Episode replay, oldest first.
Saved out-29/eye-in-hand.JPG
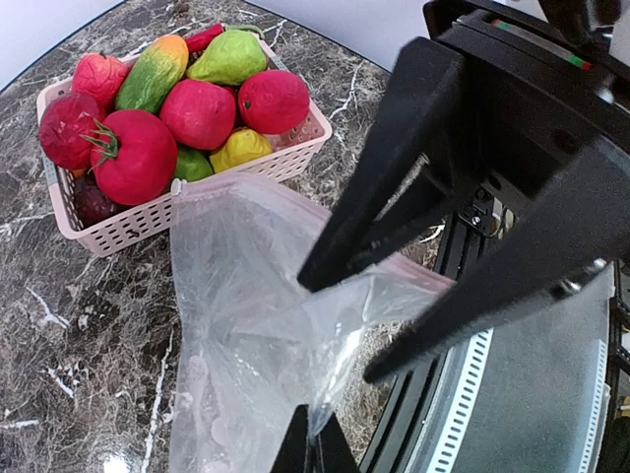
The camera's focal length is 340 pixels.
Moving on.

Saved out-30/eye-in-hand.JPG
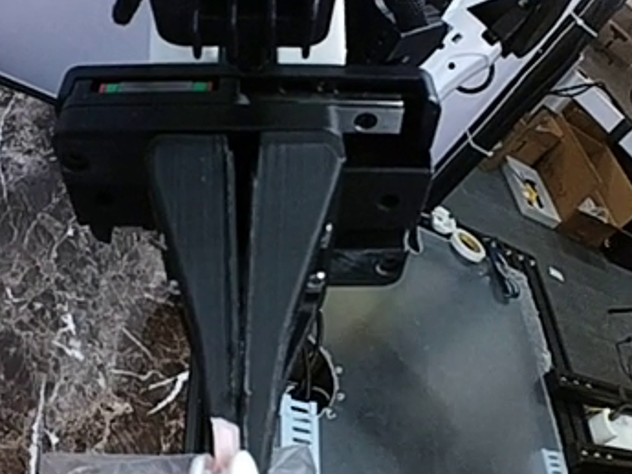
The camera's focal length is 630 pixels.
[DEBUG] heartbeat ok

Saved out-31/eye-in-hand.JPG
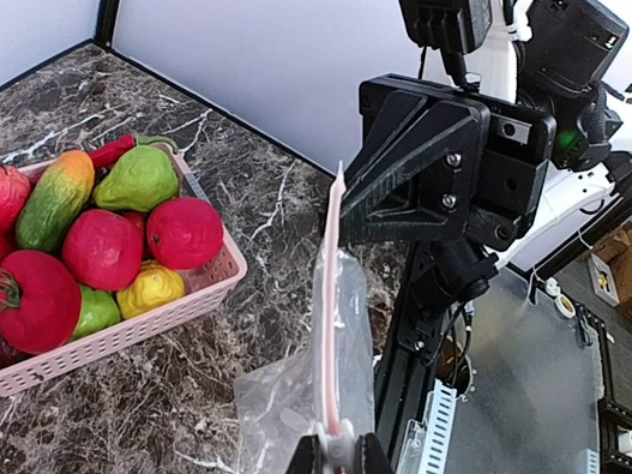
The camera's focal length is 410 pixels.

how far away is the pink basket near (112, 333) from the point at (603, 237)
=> 30.5 in
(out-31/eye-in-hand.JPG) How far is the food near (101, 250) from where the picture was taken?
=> 12.7 in
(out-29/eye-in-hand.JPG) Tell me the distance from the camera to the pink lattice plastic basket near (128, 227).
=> 11.4 in
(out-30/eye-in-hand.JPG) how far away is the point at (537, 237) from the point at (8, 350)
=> 113.3 in
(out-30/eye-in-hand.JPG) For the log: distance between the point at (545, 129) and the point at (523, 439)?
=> 111.6 in
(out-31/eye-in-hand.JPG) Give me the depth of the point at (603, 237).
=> 24.7 in
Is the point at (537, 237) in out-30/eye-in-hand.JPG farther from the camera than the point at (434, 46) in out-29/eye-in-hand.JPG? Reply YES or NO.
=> YES
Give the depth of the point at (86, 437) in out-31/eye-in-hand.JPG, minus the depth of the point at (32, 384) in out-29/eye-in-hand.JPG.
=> 2.9 in
